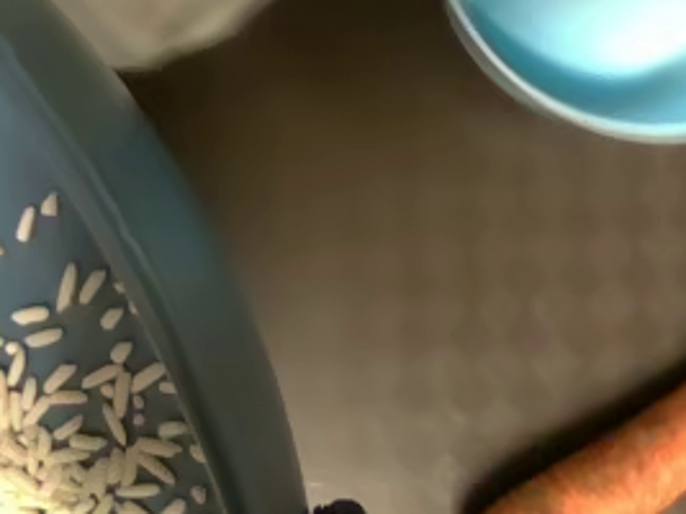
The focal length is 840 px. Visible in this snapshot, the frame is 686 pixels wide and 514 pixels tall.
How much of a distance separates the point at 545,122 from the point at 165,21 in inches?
4.72

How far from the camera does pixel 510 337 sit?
10.19 inches

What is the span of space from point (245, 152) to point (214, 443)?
19.2 centimetres

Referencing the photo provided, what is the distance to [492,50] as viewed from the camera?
0.728 ft

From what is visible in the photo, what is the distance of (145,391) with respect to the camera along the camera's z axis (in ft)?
0.359

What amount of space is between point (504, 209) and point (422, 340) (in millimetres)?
47

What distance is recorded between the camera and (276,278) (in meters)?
0.253

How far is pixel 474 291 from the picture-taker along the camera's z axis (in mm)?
258

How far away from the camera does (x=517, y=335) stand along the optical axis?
0.850 feet

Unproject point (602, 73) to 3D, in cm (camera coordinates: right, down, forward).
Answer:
(7.1, -5.1, 23.4)

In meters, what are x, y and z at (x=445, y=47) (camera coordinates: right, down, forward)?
(0.031, -0.064, 0.258)

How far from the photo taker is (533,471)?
26.0 cm

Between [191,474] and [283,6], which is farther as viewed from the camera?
[283,6]

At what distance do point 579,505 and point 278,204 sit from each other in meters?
0.122

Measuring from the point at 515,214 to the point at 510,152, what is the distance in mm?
19

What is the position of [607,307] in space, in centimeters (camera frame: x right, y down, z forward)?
(8.1, 1.5, 26.1)

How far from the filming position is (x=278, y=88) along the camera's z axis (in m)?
0.254

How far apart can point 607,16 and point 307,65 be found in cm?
8.8

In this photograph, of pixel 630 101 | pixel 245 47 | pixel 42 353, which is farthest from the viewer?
pixel 245 47

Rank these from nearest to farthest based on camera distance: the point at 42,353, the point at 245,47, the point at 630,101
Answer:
1. the point at 42,353
2. the point at 630,101
3. the point at 245,47

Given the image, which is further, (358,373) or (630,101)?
(358,373)

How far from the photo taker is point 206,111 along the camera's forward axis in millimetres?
252

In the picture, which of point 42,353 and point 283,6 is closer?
point 42,353
